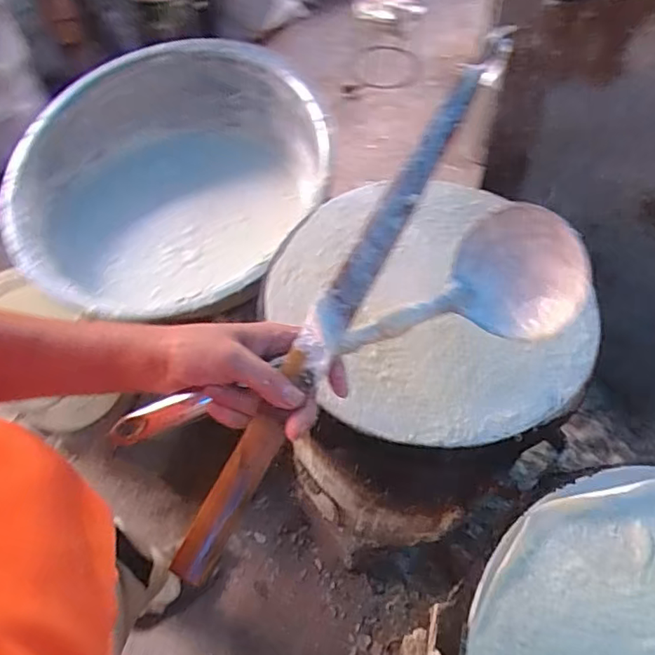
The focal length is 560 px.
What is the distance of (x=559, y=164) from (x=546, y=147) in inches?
2.61

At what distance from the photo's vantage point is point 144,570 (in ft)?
2.160

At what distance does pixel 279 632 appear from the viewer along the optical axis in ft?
3.971

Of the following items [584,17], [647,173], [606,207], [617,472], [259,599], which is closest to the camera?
[617,472]

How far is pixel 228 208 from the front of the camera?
1147 mm

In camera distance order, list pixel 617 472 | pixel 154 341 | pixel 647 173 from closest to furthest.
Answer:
pixel 154 341 < pixel 617 472 < pixel 647 173

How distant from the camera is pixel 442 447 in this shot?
55.3 centimetres

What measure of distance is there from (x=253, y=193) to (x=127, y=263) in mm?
297

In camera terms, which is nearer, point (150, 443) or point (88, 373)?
point (88, 373)

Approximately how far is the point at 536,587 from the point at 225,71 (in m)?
0.975

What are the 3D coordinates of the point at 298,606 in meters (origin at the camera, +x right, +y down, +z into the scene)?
(-0.064, 0.619, 1.238)

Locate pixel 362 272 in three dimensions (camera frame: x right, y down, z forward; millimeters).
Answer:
(25, -39, 394)

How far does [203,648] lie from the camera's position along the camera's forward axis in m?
1.195

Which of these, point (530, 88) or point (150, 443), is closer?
point (530, 88)

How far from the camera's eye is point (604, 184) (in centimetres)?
98.7

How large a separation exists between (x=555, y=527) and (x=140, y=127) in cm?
101.1

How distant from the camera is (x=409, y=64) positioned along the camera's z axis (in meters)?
2.292

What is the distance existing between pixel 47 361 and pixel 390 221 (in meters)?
0.269

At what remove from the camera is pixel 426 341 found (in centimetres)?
60.7

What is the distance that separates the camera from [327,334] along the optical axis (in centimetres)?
38.4

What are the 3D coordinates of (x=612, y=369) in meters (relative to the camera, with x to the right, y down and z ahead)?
(0.653, 0.096, 1.280)

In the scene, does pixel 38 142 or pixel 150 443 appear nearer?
pixel 38 142

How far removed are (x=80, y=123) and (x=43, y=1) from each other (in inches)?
55.15
